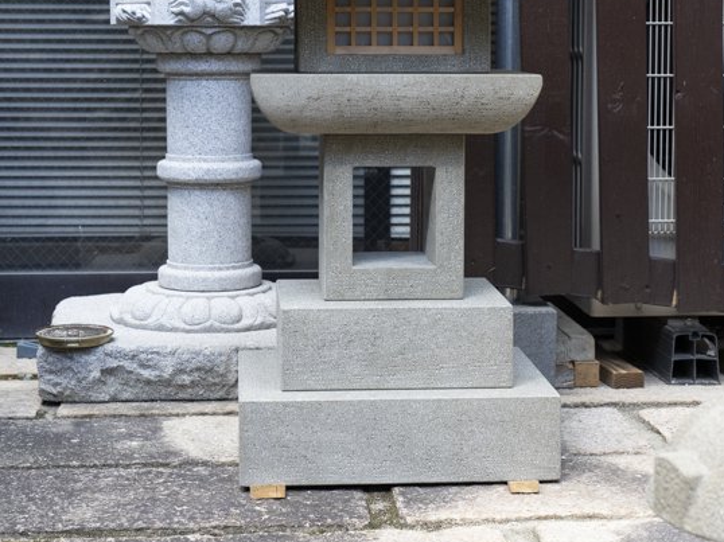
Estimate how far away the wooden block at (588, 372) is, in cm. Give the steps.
Edge pixels: (586, 360), (586, 387)
Physical span ≈ 11.7 cm
Span in pixels = 387 - 360 = 27 px
Focal length ≈ 1440 px
Distance = focal length × physical span / span in pixels = 1440 × 11.7 / 27 = 624.0 cm
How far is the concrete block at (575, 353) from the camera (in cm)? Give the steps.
Edge pixels: (559, 309), (562, 389)
Physical span ≈ 34.1 cm
Span in pixels = √((562 - 559)² + (389 - 309)²) = 80 px
Distance = focal length × physical span / span in pixels = 1440 × 34.1 / 80 = 613.8 cm
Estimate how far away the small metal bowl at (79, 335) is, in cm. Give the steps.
Edge pixels: (36, 338), (113, 334)
Physical span ≈ 31.2 cm
Span in pixels = √((113 - 36)² + (338 - 334)²) = 77 px
Distance = focal length × physical span / span in pixels = 1440 × 31.2 / 77 = 583.5 cm
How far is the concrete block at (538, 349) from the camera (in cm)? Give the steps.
Edge pixels: (552, 307), (552, 385)
Physical span ≈ 33.0 cm
Span in pixels = 385 - 307 = 78 px
Distance = focal length × physical span / span in pixels = 1440 × 33.0 / 78 = 609.2 cm
